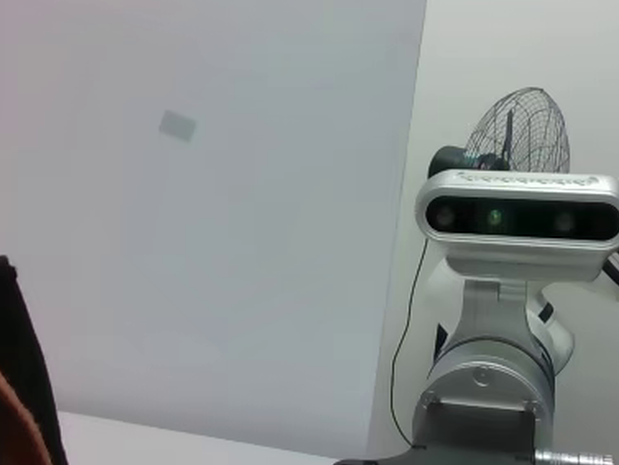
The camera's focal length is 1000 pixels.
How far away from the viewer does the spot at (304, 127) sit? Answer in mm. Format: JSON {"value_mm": 847}
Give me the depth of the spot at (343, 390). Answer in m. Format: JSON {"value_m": 0.861}
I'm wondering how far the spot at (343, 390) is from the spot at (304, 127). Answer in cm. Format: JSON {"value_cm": 22.9}
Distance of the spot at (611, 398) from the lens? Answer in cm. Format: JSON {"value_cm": 227.3}
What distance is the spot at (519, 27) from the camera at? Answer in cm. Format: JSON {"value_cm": 210.9}
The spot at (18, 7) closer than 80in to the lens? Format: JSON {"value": true}
